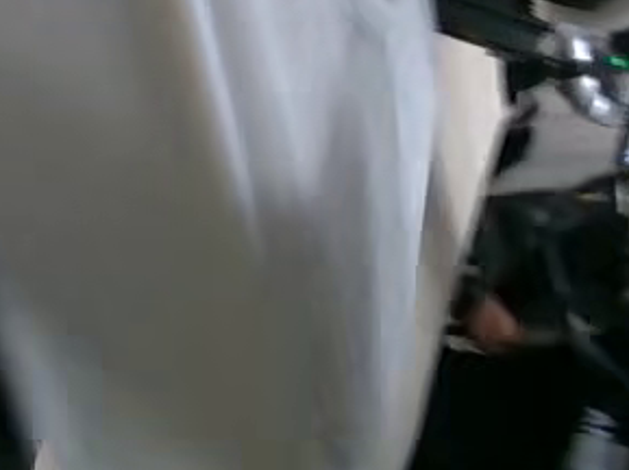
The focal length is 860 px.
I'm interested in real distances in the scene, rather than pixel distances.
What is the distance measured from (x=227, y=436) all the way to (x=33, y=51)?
0.034 metres

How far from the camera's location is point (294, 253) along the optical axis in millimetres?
70

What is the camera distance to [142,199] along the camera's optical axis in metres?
0.063

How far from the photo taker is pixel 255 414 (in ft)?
0.232

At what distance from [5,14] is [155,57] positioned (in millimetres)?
11

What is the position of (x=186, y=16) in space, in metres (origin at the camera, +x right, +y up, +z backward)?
(-0.009, 0.015, -0.059)

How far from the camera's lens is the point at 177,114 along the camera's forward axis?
0.198 ft

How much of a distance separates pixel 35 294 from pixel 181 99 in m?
0.020

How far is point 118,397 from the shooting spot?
69 millimetres

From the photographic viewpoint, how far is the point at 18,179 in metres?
0.063

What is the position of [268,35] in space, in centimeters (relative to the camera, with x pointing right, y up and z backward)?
(-0.4, 1.6, -6.9)

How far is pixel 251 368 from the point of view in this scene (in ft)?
0.227

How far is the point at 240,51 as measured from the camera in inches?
2.53

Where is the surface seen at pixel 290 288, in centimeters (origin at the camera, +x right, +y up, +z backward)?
(-0.2, -0.4, -7.0)

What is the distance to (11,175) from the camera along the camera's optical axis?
6.2 cm
